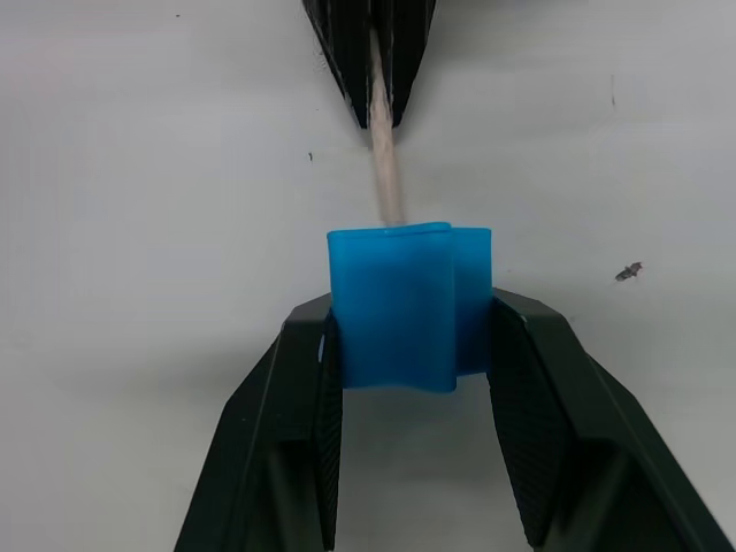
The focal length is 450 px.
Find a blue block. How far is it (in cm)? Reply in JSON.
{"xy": [409, 284], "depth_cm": 8.0}
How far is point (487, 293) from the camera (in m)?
0.085
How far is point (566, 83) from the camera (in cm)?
12.6
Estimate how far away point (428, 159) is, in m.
0.118
